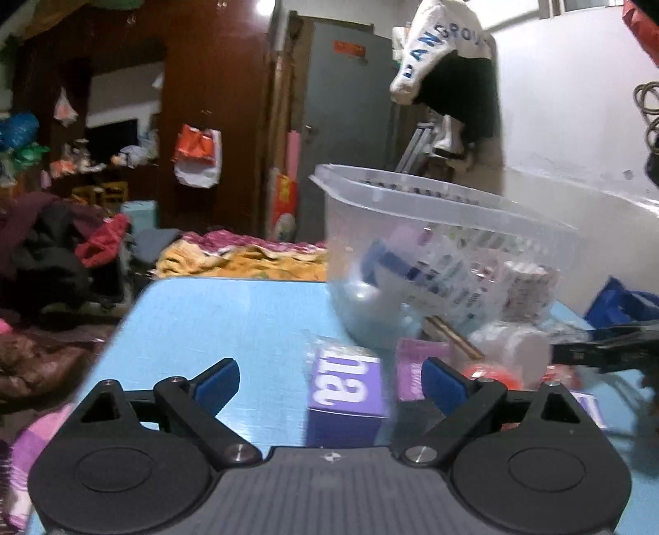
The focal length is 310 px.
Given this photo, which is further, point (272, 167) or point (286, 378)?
point (272, 167)

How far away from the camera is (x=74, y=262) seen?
54.5 centimetres

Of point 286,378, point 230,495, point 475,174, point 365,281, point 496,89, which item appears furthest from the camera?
point 475,174

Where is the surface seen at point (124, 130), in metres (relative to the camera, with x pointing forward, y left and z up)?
(1.913, 1.747, 1.384)

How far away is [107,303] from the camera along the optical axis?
0.638m

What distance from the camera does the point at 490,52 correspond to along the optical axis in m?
0.925

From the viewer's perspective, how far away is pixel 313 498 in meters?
0.048

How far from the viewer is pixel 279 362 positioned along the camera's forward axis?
0.223m

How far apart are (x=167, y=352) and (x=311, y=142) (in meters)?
2.457

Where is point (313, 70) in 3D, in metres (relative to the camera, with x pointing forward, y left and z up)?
(2.007, 0.131, 1.791)

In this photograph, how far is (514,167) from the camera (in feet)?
3.163

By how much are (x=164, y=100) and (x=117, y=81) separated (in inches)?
38.31

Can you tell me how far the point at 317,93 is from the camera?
6.923 ft

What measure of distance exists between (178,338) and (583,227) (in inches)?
39.66

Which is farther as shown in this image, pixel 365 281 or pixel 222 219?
pixel 222 219

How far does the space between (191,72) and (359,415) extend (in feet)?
8.053

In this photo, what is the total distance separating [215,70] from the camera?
5.458 ft

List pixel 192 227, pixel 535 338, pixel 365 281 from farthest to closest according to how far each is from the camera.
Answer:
pixel 192 227 → pixel 365 281 → pixel 535 338

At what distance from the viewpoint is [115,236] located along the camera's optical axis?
0.720m

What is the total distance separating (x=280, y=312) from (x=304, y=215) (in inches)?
93.93

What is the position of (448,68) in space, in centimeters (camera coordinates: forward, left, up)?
(90.5, -46.8, 88.5)

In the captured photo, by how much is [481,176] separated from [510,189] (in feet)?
0.693

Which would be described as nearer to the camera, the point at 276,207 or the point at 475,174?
the point at 475,174
